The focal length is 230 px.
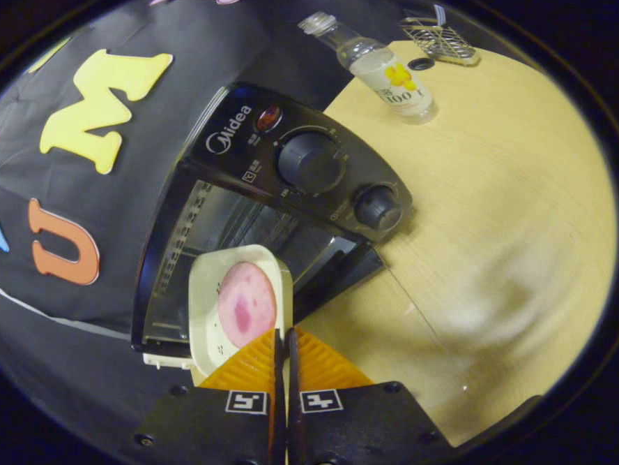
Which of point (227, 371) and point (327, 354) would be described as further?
point (327, 354)

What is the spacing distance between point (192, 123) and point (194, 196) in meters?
0.39

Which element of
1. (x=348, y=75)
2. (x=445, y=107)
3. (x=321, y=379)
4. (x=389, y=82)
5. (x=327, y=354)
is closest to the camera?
(x=321, y=379)

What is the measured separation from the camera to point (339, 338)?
9.07 inches

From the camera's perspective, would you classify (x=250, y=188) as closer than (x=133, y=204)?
Yes

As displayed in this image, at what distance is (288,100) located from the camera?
0.10 metres

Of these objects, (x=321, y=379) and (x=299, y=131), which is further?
(x=299, y=131)

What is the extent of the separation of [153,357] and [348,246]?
0.57 m

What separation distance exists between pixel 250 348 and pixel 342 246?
145mm

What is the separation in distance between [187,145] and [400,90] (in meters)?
0.22

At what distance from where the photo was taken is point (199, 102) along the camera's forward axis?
1.147 ft

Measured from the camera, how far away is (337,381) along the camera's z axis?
77 millimetres

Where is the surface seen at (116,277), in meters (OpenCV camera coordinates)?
(-0.609, 0.158, 0.510)

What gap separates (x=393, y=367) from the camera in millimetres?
171

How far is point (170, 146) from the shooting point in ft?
1.26

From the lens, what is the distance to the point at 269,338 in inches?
4.74

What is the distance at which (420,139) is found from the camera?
23.1cm

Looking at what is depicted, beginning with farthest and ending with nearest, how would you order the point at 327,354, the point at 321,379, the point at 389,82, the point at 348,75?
the point at 348,75
the point at 389,82
the point at 327,354
the point at 321,379

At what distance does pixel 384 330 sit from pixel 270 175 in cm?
19.1

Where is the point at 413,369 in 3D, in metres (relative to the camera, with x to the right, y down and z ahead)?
(0.102, 0.140, 0.157)

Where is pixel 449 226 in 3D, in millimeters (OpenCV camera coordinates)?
(134, -8, 185)

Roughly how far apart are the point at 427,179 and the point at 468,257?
0.10 metres

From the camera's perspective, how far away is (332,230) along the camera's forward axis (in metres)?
0.18
